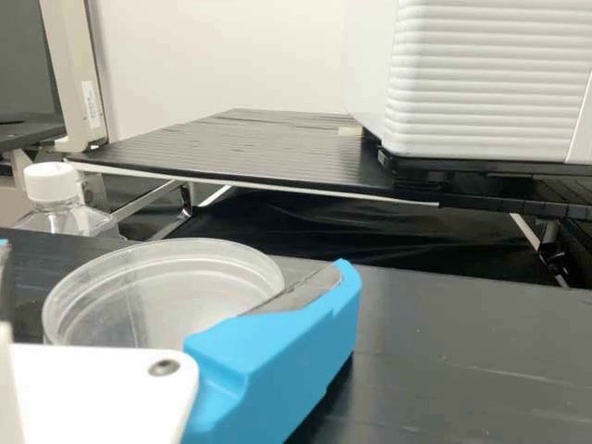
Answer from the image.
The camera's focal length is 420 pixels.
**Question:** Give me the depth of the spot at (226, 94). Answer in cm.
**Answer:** Roughly 126.7cm.

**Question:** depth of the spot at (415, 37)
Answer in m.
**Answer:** Its depth is about 0.286m.

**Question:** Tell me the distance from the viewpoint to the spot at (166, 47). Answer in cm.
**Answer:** The camera is 125.6cm from the spot at (166, 47).

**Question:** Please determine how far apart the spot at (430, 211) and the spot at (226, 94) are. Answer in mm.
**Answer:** About 736mm apart.

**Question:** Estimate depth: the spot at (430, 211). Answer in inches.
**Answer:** 33.4in, roughly.

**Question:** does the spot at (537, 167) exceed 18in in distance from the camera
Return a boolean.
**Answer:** false

